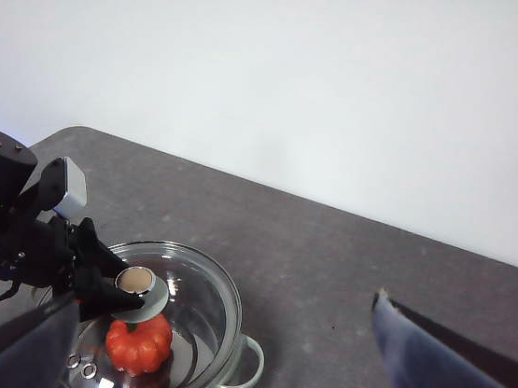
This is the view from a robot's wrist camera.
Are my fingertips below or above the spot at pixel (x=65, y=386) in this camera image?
Above.

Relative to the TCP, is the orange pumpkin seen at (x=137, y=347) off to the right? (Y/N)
N

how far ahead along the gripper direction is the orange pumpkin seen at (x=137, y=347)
29.2cm.

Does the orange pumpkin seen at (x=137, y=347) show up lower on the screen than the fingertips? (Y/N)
Y.

